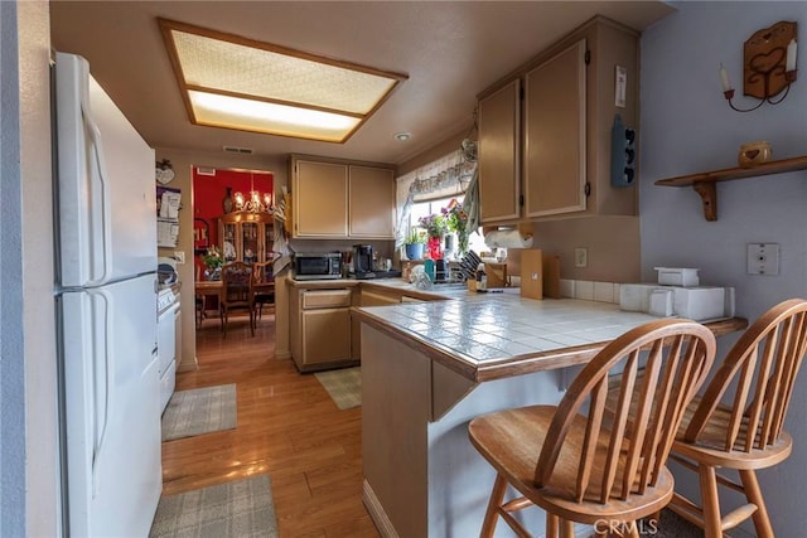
Could you tell me whether the upper kitchen cabinet located at (559, 130) would fit into a gap 0.66 m wide? Yes or no? -> No.
i need the depth for the upper kitchen cabinet located at (559, 130)
I need it in m. A rough figure will do. Leave out the unit. -> 1.8
Depth of the fluorescent ceiling light panel from the viewer (m)? A rough figure will do. Leave out the unit. -> 2.3
